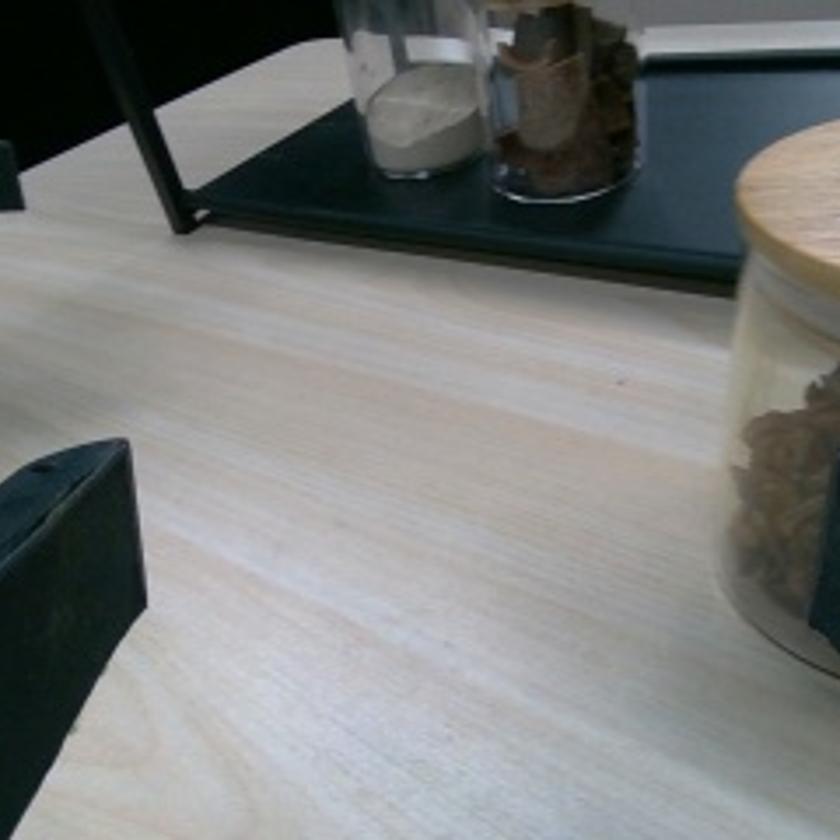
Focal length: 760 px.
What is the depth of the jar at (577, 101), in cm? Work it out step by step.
Real span ≈ 5.5 cm
Edges: (488, 101), (635, 101)
Apparent span = 635 − 488 = 147 px
Distance from the camera = focal length × real span / apparent span = 760 × 5.5 / 147 = 28.4 cm
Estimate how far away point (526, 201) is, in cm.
30.6
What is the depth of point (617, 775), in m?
0.136
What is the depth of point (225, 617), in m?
0.181
